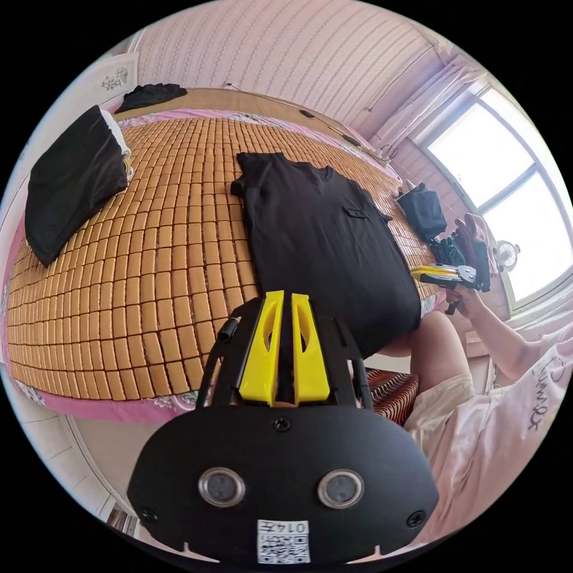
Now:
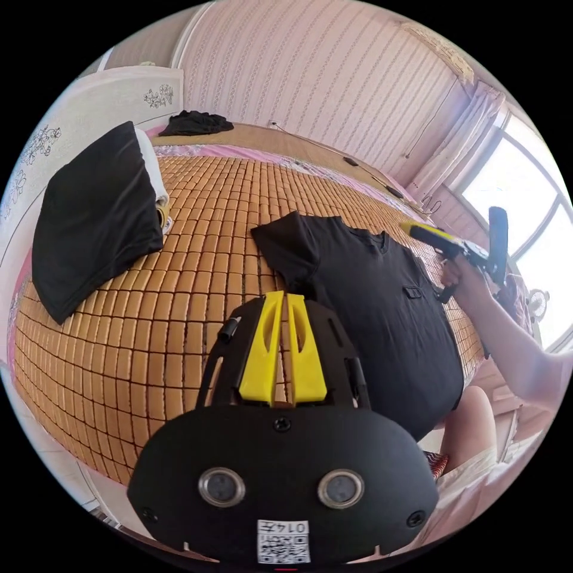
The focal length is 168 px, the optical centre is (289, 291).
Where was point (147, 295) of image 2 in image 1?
[116, 222]
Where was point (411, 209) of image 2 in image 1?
[368, 156]
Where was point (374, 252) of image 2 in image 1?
[315, 180]
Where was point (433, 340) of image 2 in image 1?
[377, 253]
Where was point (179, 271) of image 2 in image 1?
[140, 202]
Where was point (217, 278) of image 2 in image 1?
[169, 200]
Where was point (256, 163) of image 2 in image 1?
[206, 120]
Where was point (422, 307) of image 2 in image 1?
[365, 225]
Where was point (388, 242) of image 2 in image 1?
[332, 173]
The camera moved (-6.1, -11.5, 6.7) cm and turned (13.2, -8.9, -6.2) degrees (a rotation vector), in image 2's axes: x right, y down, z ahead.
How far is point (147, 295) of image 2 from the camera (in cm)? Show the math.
Match in image 1: (116, 222)
Lens distortion: too large to triangulate
Estimated depth ≈ 19.8 cm
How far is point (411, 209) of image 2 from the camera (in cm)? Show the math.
Match in image 1: (368, 156)
Lens distortion: too large to triangulate
Estimated depth ≈ 104.1 cm
